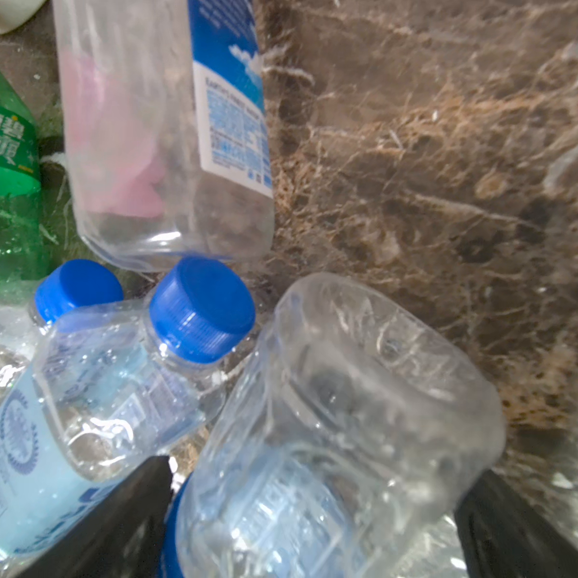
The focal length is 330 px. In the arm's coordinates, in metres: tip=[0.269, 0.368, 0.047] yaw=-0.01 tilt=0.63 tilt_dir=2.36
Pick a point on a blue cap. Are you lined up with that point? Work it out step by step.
Blue cap: at (201, 306)
Spot straight below the gripper: (349, 421)
Gap right in the picture ≈ -0.030 m
Gap up in the picture ≈ 0.044 m
Picture right, in the arm's axes = (cos(yaw), sin(yaw)) = (cos(-0.01), sin(-0.01)) = (1.000, -0.010)
Picture up, in the arm's axes = (-sin(yaw), cos(yaw)) = (0.010, 1.000)
Move = gap right × picture right + gap up × picture up = -0.030 × (1.000, -0.010) + 0.044 × (0.010, 1.000) = (-0.030, 0.044) m
Goal = tip + move = (0.269, 0.368) + (-0.030, 0.044) = (0.239, 0.412) m
Distance to move = √((-0.030)² + 0.044²) = 0.053 m
Lined up (within 0.02 m)? 0.053 ≥ 0.02, so no
